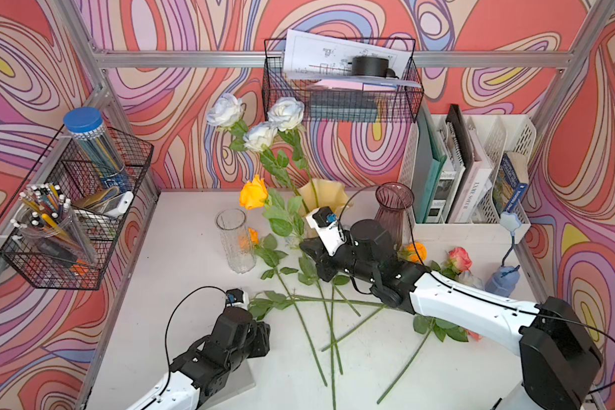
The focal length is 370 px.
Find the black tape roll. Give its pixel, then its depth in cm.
(379, 66), 83.7 cm
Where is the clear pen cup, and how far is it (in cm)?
(44, 215), 57.6 cm
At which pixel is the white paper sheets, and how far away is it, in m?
(309, 56), 0.871 m
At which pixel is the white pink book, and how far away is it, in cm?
(479, 171), 89.3 cm
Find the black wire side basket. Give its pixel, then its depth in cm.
(59, 229), 62.5 cm
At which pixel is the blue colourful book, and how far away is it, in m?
(511, 184), 1.018 m
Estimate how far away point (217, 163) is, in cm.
118.8
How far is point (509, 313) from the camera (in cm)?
49.4
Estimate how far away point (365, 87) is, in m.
0.810
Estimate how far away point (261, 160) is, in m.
0.834
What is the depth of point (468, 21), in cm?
87.4
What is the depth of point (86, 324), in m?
0.913
